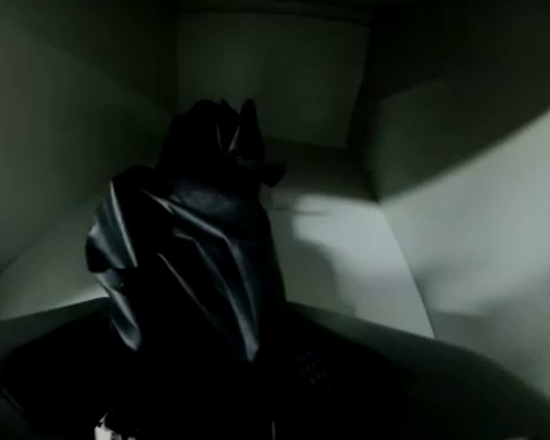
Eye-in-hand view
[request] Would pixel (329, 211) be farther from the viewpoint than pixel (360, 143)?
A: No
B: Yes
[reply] A: No
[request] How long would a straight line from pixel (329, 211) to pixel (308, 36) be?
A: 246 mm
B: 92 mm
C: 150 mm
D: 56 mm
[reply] A: 246 mm
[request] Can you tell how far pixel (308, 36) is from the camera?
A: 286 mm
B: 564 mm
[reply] A: 286 mm
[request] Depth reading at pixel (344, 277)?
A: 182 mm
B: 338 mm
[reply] A: 182 mm
